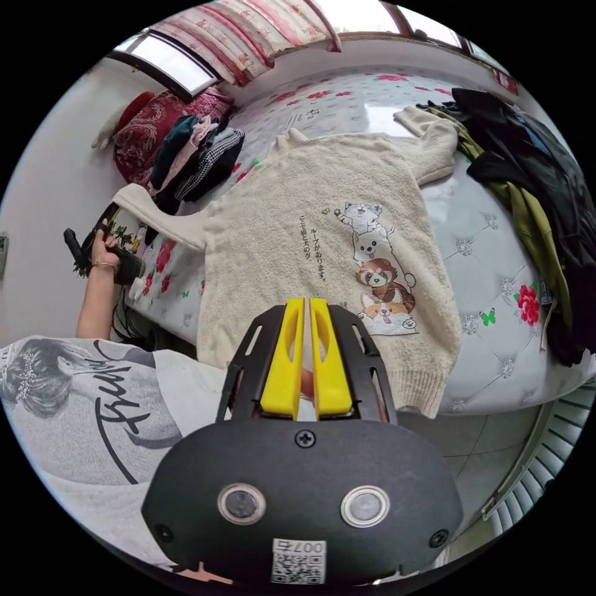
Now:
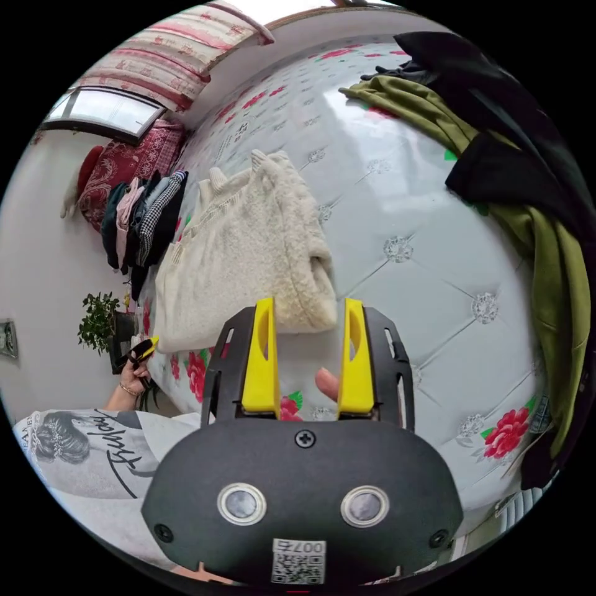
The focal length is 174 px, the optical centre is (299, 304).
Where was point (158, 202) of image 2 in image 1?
[222, 143]
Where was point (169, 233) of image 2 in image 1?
[225, 172]
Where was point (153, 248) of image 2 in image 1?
[204, 181]
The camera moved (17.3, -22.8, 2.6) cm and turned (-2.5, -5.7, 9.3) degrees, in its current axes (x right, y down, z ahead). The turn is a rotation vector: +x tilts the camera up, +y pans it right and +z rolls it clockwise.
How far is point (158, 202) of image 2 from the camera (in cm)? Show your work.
Match in image 1: (222, 143)
Lens distortion: too large to triangulate
Depth ≈ 46.2 cm
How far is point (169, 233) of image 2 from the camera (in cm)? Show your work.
Match in image 1: (225, 172)
Lens distortion: too large to triangulate
Depth ≈ 51.7 cm
